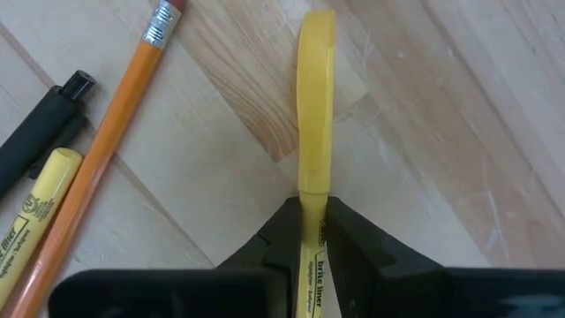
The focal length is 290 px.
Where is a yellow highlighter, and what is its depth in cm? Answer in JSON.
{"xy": [315, 88], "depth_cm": 8.9}
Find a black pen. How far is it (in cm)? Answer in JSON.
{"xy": [35, 124], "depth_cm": 9.0}
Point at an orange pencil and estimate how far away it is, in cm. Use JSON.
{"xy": [115, 124], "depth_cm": 9.3}
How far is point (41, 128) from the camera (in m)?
0.09
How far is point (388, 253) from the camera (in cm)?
6.5
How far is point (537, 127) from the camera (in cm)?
10.3
